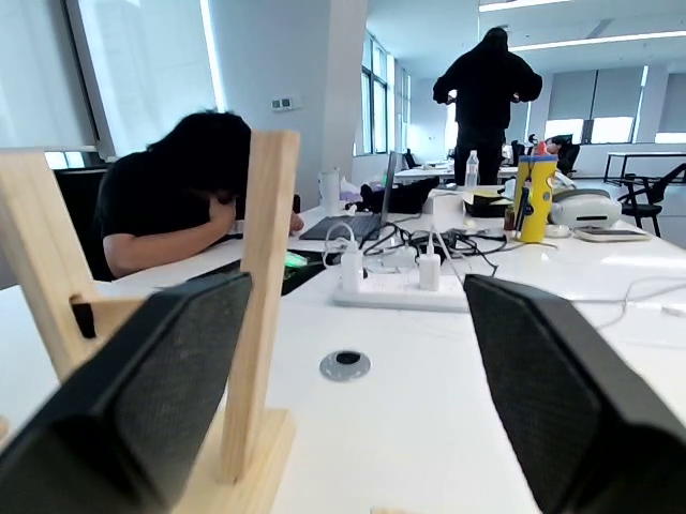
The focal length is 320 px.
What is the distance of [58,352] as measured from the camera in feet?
0.684

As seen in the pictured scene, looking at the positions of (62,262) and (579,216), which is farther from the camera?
(579,216)

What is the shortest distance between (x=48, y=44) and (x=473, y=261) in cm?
222.9

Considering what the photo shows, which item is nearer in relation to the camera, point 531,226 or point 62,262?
point 62,262

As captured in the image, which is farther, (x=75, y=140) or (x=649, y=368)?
(x=75, y=140)

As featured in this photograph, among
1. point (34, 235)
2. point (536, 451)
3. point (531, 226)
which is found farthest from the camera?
point (531, 226)

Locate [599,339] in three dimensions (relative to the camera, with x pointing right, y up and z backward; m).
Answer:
(0.046, -0.013, -0.061)

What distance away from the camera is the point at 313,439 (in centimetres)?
27.3

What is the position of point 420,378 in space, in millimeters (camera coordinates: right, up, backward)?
(74, -112, -341)

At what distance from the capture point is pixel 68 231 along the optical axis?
0.723ft

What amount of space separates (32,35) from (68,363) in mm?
2181

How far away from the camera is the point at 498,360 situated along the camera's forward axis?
0.264 feet

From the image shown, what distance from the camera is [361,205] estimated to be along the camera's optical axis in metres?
1.390

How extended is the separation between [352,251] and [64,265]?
1.169 feet

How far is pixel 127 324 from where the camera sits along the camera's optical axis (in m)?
0.063

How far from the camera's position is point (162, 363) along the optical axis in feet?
0.200

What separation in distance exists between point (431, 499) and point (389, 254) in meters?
0.522

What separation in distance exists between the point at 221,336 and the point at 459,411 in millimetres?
272

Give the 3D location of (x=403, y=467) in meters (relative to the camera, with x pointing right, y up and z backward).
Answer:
(0.040, -0.147, -0.245)

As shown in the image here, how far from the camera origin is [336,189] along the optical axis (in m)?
1.321

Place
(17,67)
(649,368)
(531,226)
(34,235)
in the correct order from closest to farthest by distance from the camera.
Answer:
(34,235) → (649,368) → (531,226) → (17,67)

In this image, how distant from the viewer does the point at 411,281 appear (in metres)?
0.541

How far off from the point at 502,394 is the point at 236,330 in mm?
71
